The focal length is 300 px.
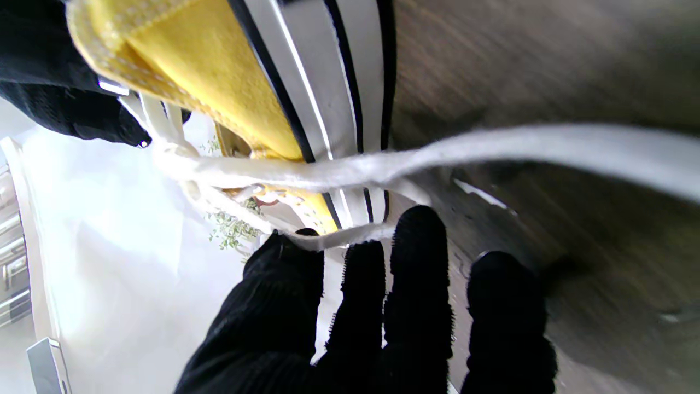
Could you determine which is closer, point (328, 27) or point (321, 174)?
point (328, 27)

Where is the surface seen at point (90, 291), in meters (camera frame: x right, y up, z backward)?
(-0.476, -0.150, -0.567)

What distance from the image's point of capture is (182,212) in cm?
60.8

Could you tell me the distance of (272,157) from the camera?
0.12m

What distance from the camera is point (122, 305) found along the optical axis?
0.55 m

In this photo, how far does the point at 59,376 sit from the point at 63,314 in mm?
109

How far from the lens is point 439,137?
0.09m

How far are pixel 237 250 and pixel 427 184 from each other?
20.27 inches

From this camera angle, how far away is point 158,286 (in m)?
0.56

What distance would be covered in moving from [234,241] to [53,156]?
509 millimetres

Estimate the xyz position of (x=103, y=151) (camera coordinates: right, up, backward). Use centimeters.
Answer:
(-53.9, 13.9, -67.6)

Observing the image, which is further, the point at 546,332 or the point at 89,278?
the point at 89,278

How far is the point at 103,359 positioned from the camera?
1.697 ft

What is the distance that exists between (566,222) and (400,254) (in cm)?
5.3

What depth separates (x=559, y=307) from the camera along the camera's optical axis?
82mm

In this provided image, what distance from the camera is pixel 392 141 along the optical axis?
114mm

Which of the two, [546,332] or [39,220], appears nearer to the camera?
[546,332]
